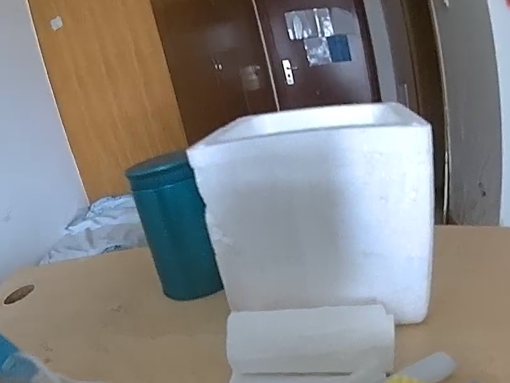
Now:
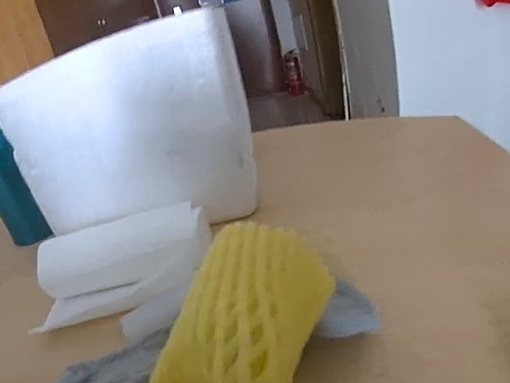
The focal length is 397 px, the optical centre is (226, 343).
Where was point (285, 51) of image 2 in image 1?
hidden
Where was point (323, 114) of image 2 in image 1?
hidden
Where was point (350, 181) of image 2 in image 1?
[499, 299]
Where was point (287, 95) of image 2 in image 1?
hidden
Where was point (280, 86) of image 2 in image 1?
hidden
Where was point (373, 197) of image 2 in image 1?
out of view
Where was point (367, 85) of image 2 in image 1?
[470, 167]
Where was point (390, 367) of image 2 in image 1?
out of view
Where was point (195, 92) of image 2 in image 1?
[404, 204]
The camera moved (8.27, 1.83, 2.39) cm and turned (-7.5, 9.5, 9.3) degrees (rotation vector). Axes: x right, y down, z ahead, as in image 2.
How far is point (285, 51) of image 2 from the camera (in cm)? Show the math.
In image 1: hidden, so can't triangulate
Depth by eye ≈ 301.4 cm
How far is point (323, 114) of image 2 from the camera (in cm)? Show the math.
In image 1: hidden, so can't triangulate
Depth by eye ≈ 262.1 cm
